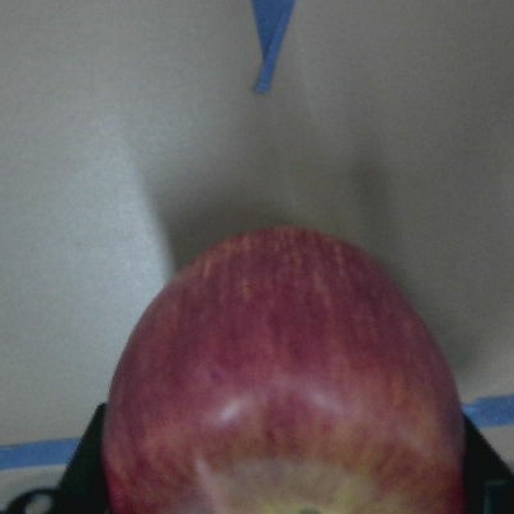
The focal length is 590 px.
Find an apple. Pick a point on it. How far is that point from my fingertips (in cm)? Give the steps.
Where the fingertips would meet: pixel (271, 421), depth ≈ 16.0 cm
Apple: pixel (283, 386), depth ≈ 10.7 cm
Forward = object depth − fingertip depth = 10.7 − 16.0 = -5.3 cm
Right of the fingertips ≈ -0.2 cm
Down from the fingertips ≈ -2.6 cm
Total distance = √(forward² + right² + down²) = √((-5.3)² + (-0.2)² + (-2.6)²) = 5.9 cm
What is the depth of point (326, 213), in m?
0.151
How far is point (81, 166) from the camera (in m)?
0.158
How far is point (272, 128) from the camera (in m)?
0.146
